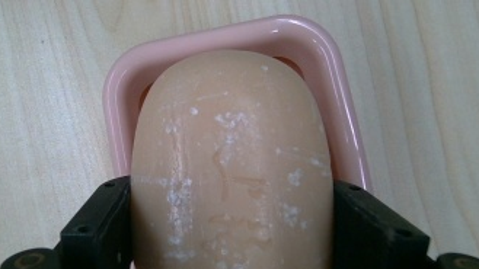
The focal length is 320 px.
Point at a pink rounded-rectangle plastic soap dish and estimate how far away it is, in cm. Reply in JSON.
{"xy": [287, 38], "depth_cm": 10.9}
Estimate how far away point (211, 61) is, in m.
0.081
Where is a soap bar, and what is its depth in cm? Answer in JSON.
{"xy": [232, 207], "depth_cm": 6.9}
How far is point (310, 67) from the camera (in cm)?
11.0
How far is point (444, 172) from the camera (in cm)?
13.9
